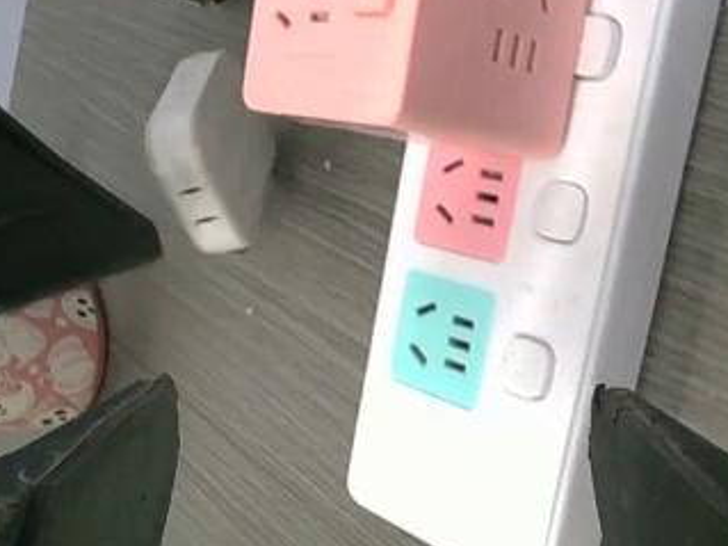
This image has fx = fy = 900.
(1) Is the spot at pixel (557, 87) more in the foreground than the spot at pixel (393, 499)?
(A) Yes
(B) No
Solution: (A) Yes
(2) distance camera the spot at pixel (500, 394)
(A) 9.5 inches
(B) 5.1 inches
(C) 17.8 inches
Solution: (A) 9.5 inches
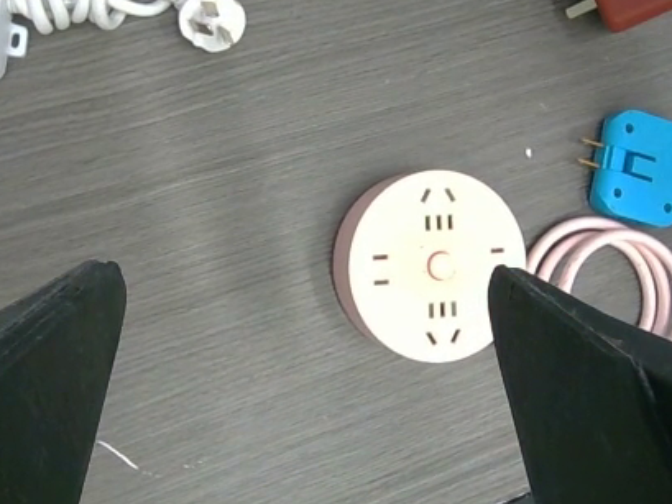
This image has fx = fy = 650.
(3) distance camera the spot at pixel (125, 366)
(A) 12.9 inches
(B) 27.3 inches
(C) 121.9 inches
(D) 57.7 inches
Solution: (A) 12.9 inches
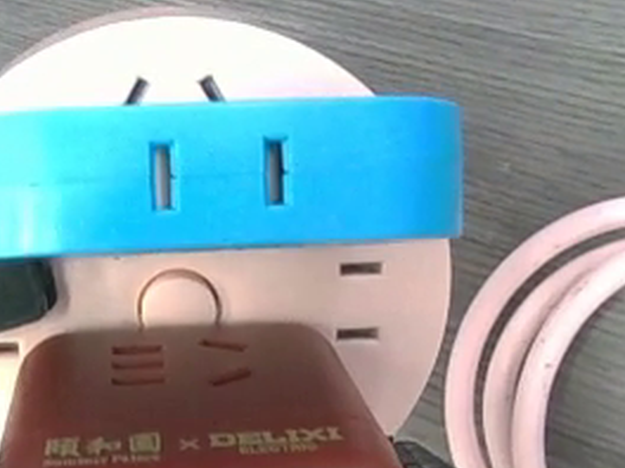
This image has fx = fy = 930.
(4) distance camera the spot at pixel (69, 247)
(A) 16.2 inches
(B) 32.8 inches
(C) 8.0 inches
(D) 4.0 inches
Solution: (D) 4.0 inches
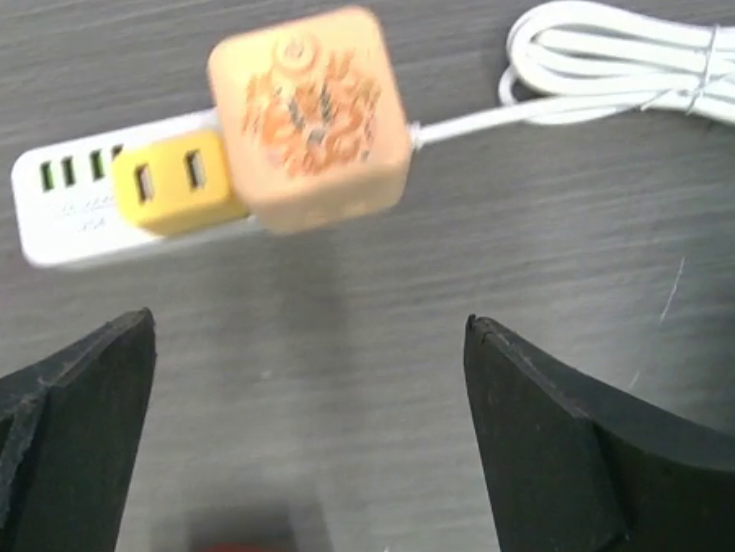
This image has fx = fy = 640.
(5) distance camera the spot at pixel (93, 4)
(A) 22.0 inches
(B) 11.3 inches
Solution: (B) 11.3 inches
